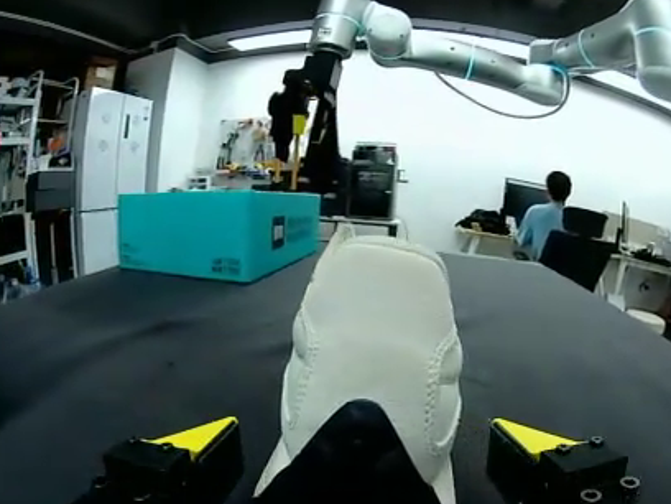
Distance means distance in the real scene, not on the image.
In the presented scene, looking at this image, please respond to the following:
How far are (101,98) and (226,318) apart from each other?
10.335ft

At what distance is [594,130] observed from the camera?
262.3 centimetres

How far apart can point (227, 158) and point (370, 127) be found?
1.56 metres

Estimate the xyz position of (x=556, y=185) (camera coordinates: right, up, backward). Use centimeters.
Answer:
(145.5, 49.0, -195.7)

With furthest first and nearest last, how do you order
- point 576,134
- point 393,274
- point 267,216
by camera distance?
point 576,134 > point 267,216 > point 393,274

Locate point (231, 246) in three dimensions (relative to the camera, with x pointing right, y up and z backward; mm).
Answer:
(-158, 11, -510)

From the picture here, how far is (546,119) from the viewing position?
9.025ft

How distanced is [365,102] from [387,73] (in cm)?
38.7

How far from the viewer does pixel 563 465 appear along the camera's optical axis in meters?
0.06

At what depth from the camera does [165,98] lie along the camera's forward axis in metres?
3.08

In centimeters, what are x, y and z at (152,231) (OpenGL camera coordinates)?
(-31.7, 4.3, -54.2)

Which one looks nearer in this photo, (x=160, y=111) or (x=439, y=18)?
(x=439, y=18)

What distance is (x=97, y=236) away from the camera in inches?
101.31

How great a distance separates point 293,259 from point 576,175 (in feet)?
10.62

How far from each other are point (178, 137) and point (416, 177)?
251.7 cm

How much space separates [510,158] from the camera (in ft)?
9.45

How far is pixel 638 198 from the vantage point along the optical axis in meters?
2.54

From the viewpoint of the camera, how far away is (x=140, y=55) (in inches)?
122.94

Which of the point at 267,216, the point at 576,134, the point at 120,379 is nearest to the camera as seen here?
the point at 120,379

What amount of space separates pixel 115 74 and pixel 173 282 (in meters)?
4.07

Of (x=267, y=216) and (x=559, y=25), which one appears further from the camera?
(x=559, y=25)

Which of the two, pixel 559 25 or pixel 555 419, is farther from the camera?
pixel 559 25

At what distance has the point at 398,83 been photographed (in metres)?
3.08
